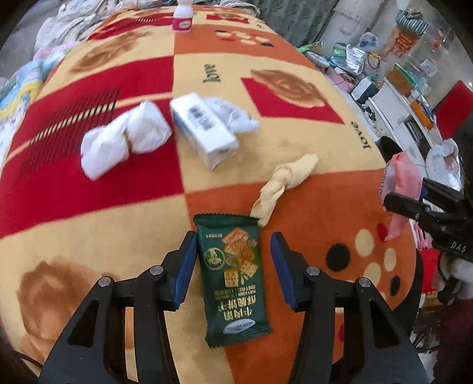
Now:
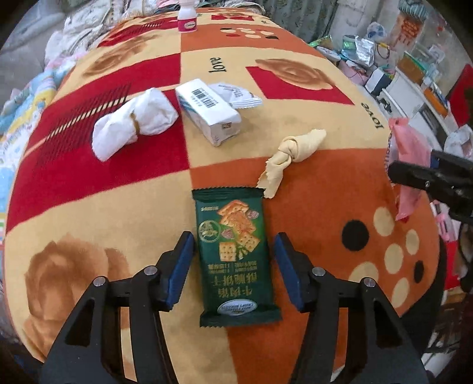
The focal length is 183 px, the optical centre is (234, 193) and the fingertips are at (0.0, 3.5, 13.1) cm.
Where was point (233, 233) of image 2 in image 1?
[236, 261]
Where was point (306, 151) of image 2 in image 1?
[299, 179]
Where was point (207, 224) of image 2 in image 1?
[212, 252]
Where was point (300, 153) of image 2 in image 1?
[293, 181]
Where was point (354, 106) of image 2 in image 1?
[344, 126]
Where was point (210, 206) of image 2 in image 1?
[214, 233]
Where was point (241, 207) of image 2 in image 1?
[243, 235]
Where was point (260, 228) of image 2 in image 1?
[258, 255]
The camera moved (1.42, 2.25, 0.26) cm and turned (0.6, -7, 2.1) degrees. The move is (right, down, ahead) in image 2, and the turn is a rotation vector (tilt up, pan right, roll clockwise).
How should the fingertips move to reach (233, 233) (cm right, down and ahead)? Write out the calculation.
Same point in image 1: (236, 261)
Lens distortion: too large to triangulate
Depth by eye ≈ 11.2 cm
Right of the camera = (x − centre x) × depth ÷ focal length = (233 − 234) × 11.2 ÷ 183 = -0.1 cm
Down from the camera = (y − centre y) × depth ÷ focal length = (233 − 193) × 11.2 ÷ 183 = 2.4 cm
Offset = (right, down, depth) − fingertips = (-0.1, 2.4, 11.2) − (0.0, 3.5, 13.1) = (-0.1, -1.1, -1.9) cm
Would the fingertips close on that exact spot? maybe
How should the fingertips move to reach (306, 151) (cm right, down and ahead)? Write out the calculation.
Same point in image 1: (299, 179)
Lens distortion: too large to triangulate
Depth by eye ≈ 14.4 cm
Right of the camera ≈ 6.2 cm
Down from the camera ≈ -3.5 cm
Offset = (right, down, depth) − fingertips = (6.2, -3.5, 14.4) − (0.0, 3.5, 13.1) = (6.2, -7.0, 1.3) cm
Would the fingertips close on that exact spot? no
